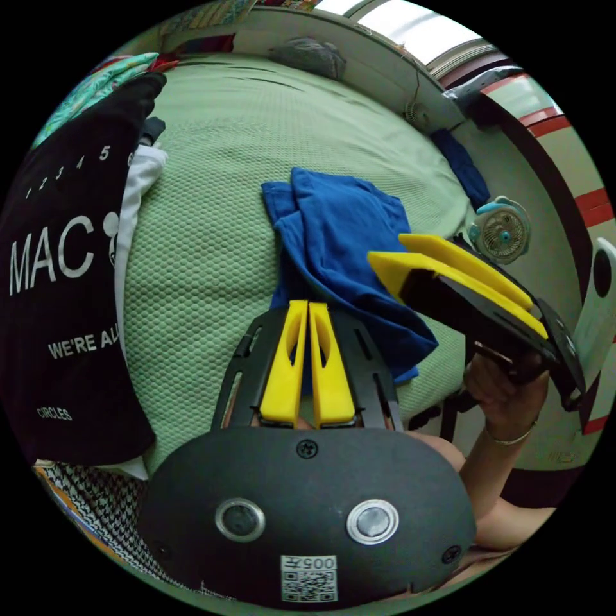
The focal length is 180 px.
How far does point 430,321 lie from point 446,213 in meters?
0.45

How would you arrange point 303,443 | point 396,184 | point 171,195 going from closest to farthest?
point 303,443, point 171,195, point 396,184

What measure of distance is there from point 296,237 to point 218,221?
0.10 m

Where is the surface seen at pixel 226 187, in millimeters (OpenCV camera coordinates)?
(-107, -161, 182)

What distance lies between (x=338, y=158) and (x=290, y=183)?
0.16 m

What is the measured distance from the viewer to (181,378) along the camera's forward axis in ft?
0.51

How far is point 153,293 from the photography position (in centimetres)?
14.5

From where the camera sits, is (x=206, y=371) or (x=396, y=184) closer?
(x=206, y=371)

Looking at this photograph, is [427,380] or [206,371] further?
[427,380]

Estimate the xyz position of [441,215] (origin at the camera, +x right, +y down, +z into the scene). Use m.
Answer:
(0.417, -0.311, 0.437)

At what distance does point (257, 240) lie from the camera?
198 millimetres

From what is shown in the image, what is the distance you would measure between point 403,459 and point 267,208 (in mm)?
257

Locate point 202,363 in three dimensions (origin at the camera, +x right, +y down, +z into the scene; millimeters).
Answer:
(-114, 53, 167)

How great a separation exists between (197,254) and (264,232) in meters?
0.08

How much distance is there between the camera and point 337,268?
212 mm

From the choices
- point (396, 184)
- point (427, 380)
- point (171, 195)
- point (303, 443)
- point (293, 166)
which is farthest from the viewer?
point (396, 184)

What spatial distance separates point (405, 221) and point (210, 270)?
0.34 meters

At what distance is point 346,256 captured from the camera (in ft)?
0.71

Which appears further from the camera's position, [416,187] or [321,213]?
[416,187]

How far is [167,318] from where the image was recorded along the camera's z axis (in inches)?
6.00

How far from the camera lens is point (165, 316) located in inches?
5.96

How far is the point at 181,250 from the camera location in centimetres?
15.8

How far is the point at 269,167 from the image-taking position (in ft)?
0.69
